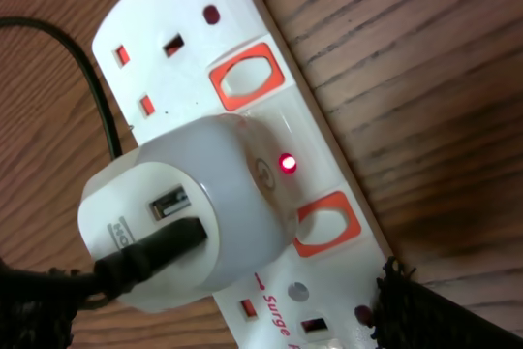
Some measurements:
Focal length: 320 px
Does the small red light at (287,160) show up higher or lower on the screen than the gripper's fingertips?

higher

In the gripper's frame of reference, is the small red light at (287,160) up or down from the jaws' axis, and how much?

up by 0.032m

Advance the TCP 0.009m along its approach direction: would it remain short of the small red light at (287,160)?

yes

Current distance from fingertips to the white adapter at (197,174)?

about 0.040m

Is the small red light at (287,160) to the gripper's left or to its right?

right

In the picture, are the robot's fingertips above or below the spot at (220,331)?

above

